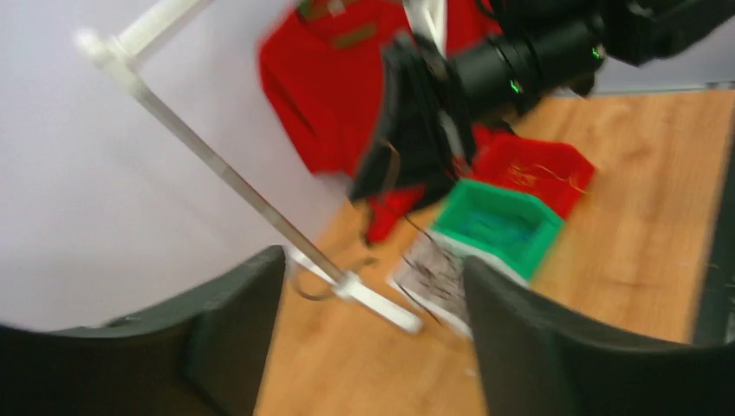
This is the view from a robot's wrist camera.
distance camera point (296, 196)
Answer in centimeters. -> It's 85.3 cm away.
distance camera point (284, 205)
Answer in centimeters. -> It's 83.4 cm away.
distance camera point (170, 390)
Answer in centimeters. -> It's 6.3 cm away.
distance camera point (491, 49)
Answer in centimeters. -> It's 25.4 cm away.
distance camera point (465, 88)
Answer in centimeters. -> It's 25.2 cm away.
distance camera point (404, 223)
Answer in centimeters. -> It's 79.7 cm away.
